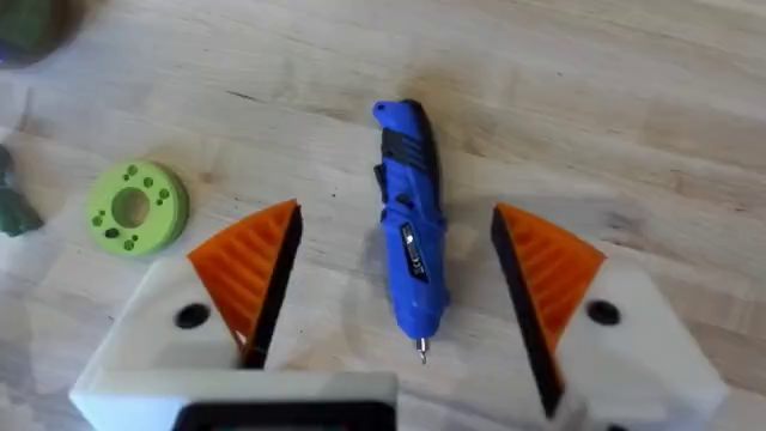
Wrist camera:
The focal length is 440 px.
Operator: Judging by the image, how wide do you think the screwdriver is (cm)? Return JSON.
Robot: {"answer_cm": 5.1}
